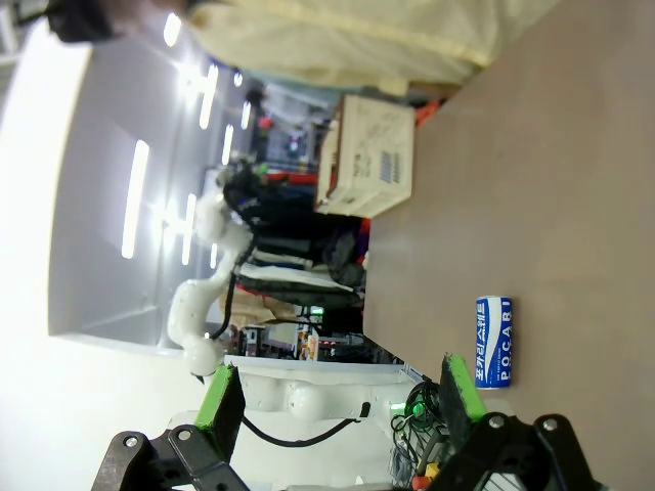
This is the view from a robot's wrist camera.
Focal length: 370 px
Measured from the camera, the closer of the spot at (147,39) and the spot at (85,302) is the spot at (85,302).
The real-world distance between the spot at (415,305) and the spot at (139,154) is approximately 2.87 metres.
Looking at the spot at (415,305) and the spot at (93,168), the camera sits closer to the spot at (415,305).
